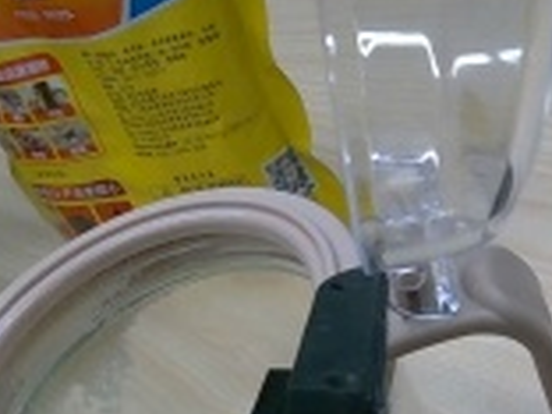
| camera-to-point at [23, 295] distance | 6.1 in. |
| distance the point at [23, 295] to the point at [90, 199] | 5.0 in. |
| distance camera to the point at [90, 199] | 11.1 in. |
| the point at [536, 253] → the point at [224, 72] length | 4.5 in. |
| the point at [422, 345] or the point at [536, 253] farther away | The point at [536, 253]. |
